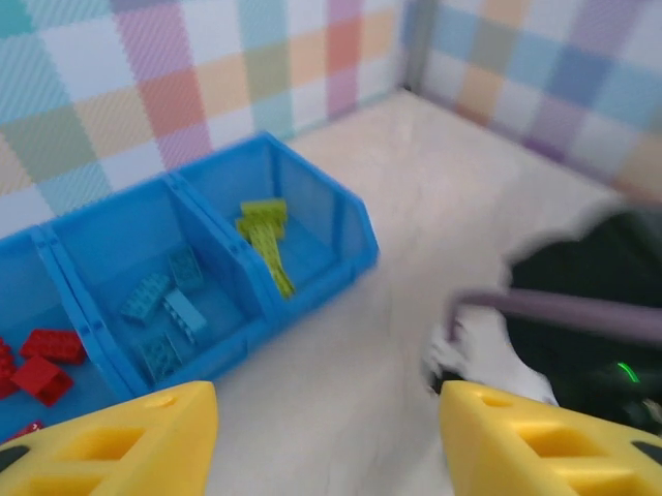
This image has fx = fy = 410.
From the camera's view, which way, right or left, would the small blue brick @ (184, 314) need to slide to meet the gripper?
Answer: Right.
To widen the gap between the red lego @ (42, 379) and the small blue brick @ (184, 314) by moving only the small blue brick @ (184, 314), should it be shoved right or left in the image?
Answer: Right.
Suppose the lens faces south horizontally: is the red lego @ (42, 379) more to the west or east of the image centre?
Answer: East.
